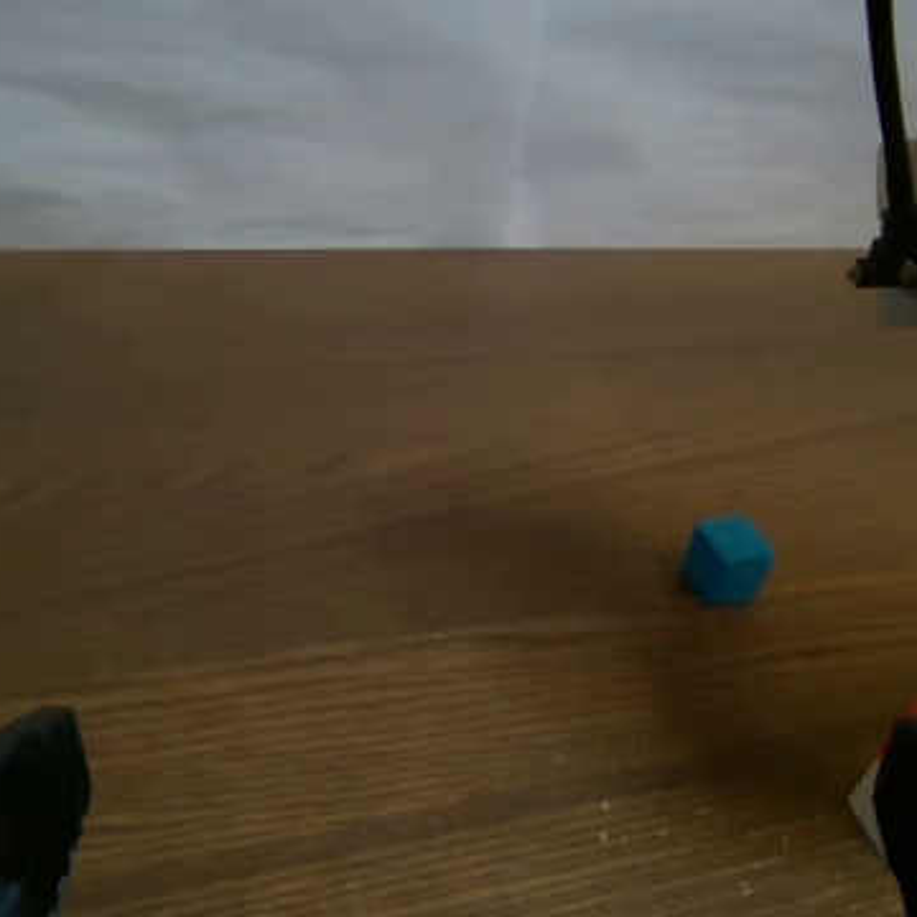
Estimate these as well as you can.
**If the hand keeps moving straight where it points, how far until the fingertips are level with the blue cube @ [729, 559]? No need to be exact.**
about 0.23 m

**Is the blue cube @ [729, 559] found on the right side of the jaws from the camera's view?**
yep

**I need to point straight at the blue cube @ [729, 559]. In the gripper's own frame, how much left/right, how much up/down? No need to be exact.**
0.10 m right, 0.12 m down

